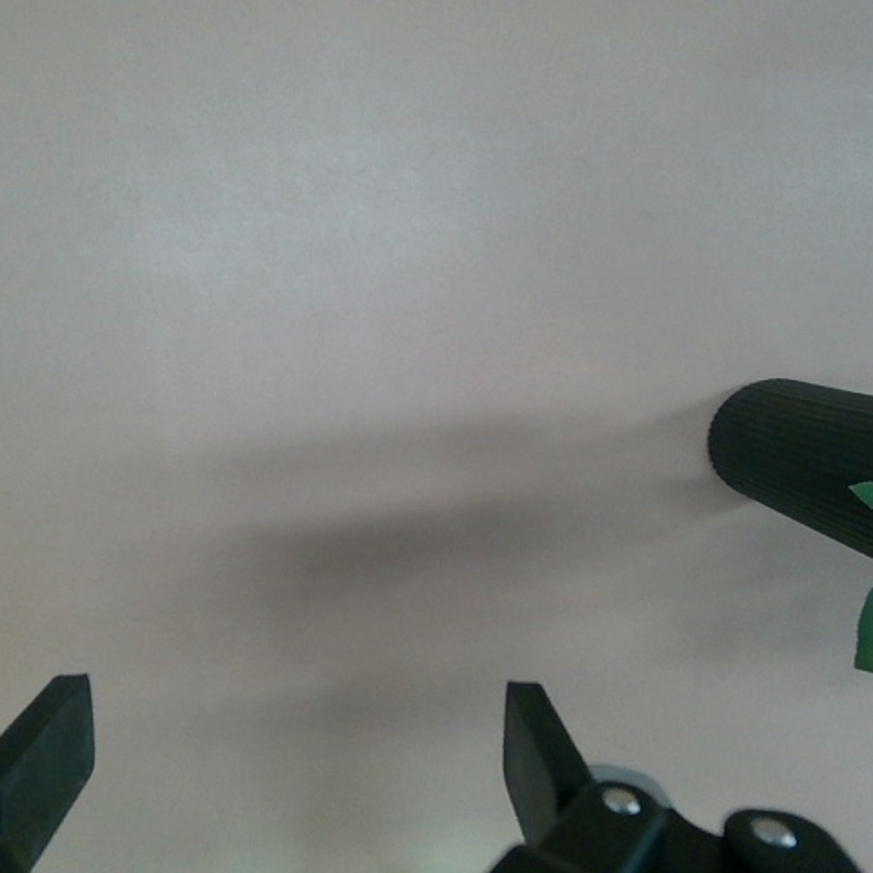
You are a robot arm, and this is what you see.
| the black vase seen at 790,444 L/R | right |
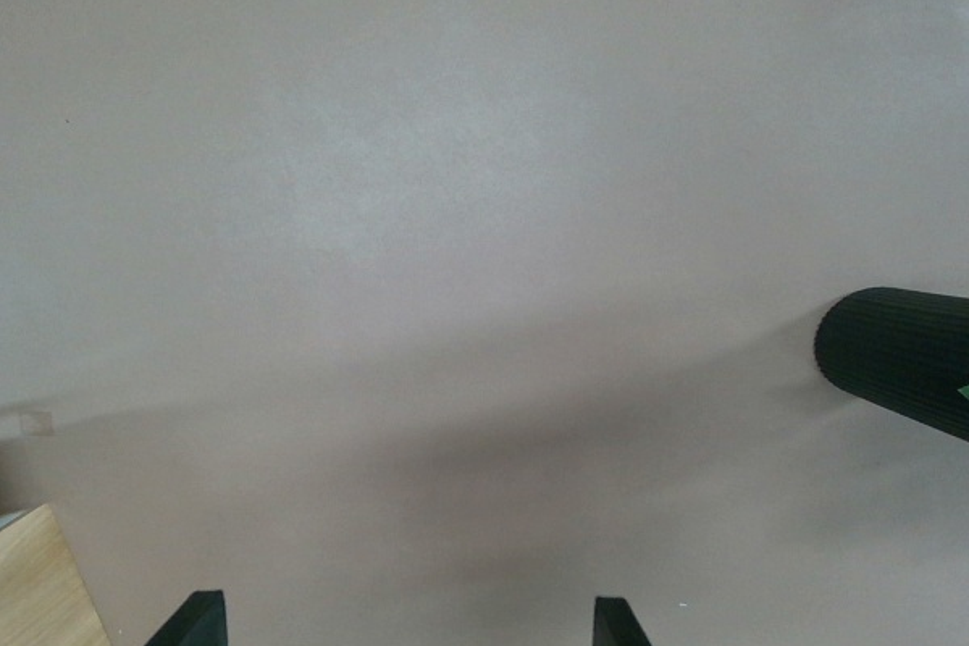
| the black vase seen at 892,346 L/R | right |
